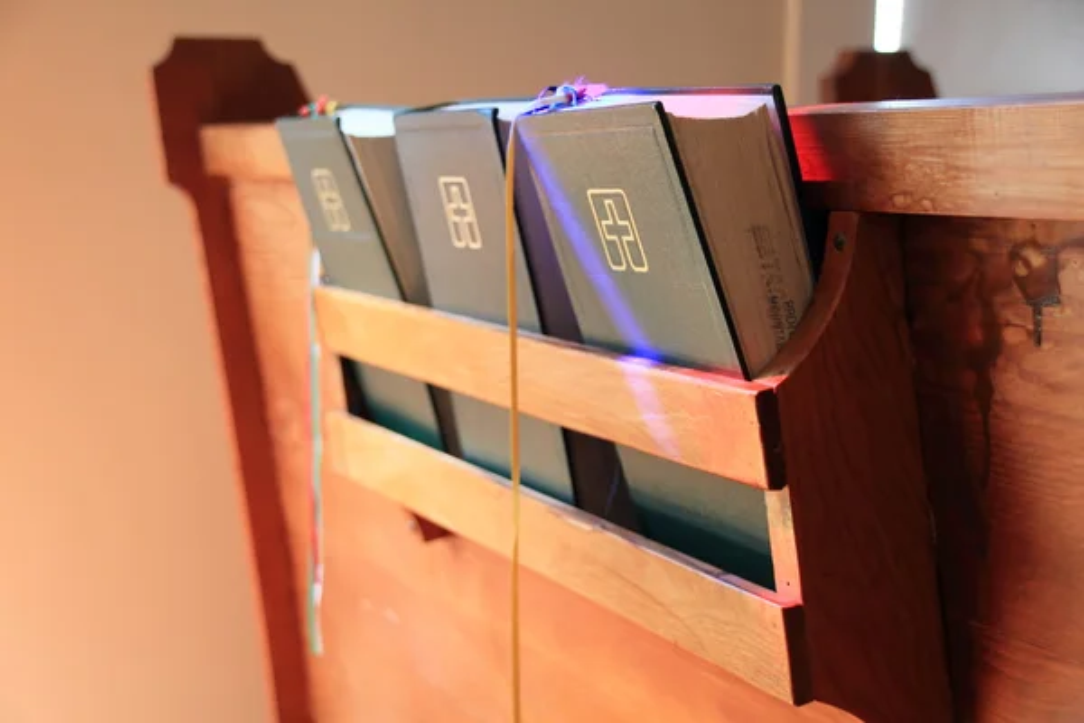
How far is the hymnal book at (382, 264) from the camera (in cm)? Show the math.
Opposite edges: (339, 108), (400, 433)
Actual span ≈ 26.7 cm
Span in the image = √((400 − 339)² + (433 − 108)²) = 331 px
Focal length ≈ 1070 px
Distance from the camera = focal length × actual span ÷ span in the image = 1070 × 26.7 ÷ 331 = 86.3 cm
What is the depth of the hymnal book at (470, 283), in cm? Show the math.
Opposite edges: (420, 108), (554, 497)
Actual span ≈ 28.2 cm
Span in the image = √((554 − 420)² + (497 − 108)²) = 411 px
Distance from the camera = focal length × actual span ÷ span in the image = 1070 × 28.2 ÷ 411 = 73.4 cm
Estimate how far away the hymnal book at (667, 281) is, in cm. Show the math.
Opposite edges: (670, 89), (748, 578)
Actual span ≈ 25.8 cm
Span in the image = √((748 − 670)² + (578 − 89)²) = 495 px
Distance from the camera = focal length × actual span ÷ span in the image = 1070 × 25.8 ÷ 495 = 55.8 cm
